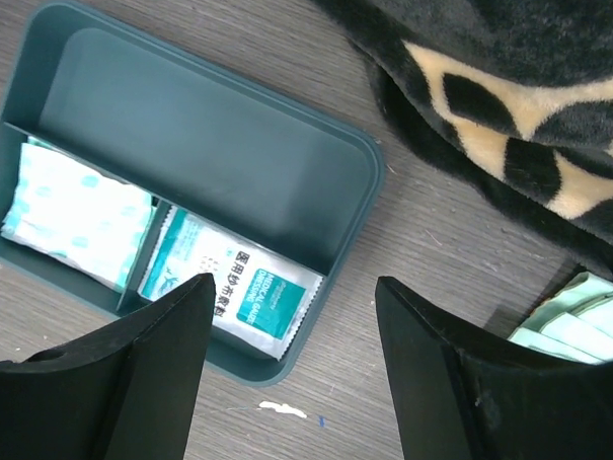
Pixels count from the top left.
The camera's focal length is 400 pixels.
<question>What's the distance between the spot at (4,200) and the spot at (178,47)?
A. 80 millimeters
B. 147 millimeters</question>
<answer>B. 147 millimeters</answer>
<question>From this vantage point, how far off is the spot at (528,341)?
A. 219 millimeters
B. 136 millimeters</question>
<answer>A. 219 millimeters</answer>
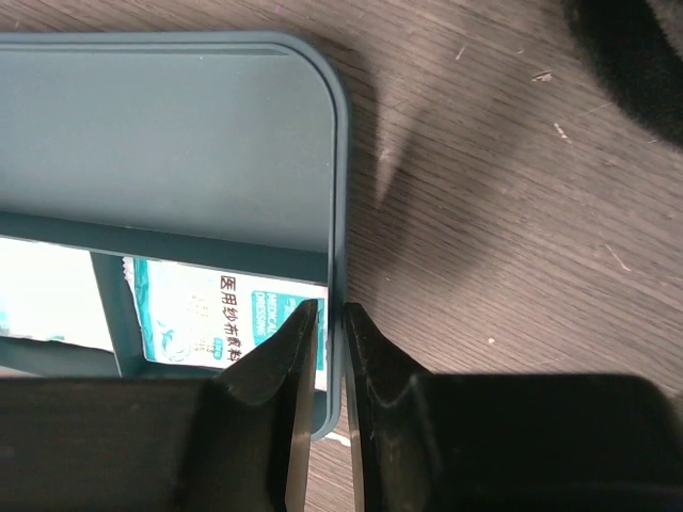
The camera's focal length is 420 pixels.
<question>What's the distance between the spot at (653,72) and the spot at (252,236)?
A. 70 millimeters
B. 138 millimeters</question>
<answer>B. 138 millimeters</answer>
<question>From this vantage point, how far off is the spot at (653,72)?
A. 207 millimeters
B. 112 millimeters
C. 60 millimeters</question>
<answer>B. 112 millimeters</answer>
